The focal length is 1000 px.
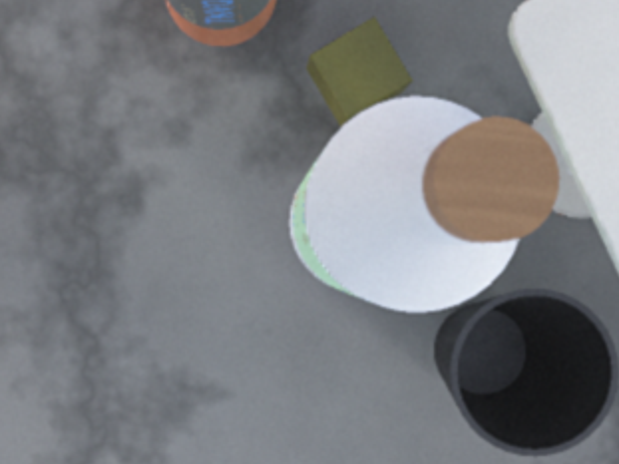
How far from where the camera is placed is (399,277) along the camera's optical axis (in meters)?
0.331

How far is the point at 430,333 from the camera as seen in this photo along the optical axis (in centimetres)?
54.3

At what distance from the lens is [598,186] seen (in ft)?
1.379

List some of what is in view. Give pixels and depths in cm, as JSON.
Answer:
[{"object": "cube", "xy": [357, 70], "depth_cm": 50.6}]

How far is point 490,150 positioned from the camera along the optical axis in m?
0.242

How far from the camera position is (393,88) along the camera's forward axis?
1.663ft

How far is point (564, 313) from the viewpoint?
466 mm

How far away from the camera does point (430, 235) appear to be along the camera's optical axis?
0.282 m

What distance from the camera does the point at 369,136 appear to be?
33.5 cm

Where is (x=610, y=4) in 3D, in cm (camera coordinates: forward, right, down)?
(42.3, 12.3, -9.3)
